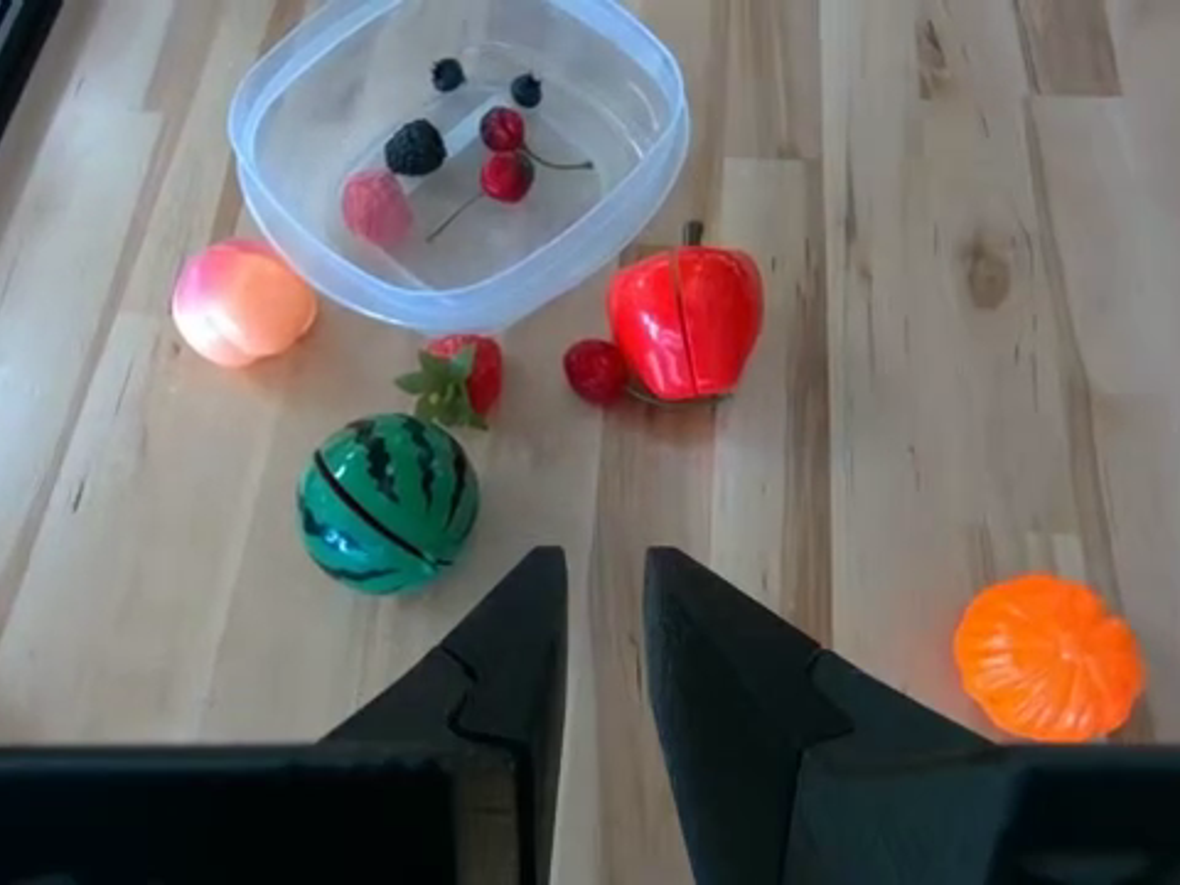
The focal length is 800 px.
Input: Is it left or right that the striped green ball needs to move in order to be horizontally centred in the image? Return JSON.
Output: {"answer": "right"}
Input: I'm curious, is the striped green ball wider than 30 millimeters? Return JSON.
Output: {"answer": true}
